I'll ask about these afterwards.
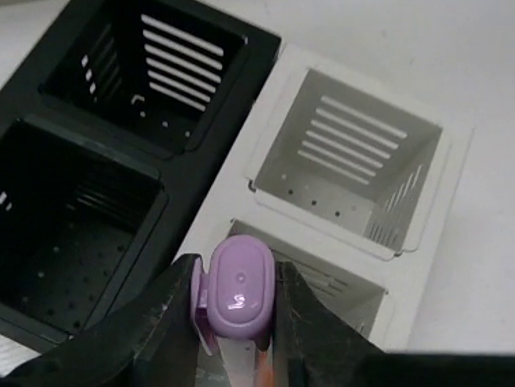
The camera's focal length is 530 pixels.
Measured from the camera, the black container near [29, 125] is 24 cm away.
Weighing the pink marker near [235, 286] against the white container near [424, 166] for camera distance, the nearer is the pink marker.
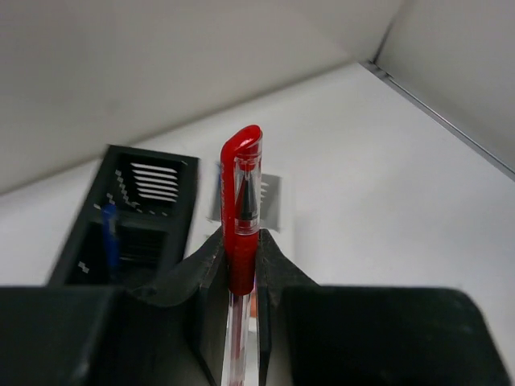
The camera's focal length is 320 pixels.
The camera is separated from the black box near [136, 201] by 44 cm.
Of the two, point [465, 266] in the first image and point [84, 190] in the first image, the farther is point [465, 266] in the first image.
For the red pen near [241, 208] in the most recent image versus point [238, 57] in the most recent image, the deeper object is point [238, 57] in the most recent image.
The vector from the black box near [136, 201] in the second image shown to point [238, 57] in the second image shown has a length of 30 cm.
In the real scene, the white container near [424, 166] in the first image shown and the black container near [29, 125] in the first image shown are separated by 19 cm, point to point.
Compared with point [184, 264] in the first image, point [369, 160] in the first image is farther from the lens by 18 cm.
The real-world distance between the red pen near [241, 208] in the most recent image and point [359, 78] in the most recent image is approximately 76 cm.
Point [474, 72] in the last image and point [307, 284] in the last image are 85 cm apart.
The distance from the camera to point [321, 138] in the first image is 31 cm.
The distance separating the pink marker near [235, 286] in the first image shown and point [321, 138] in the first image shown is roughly 20 cm.
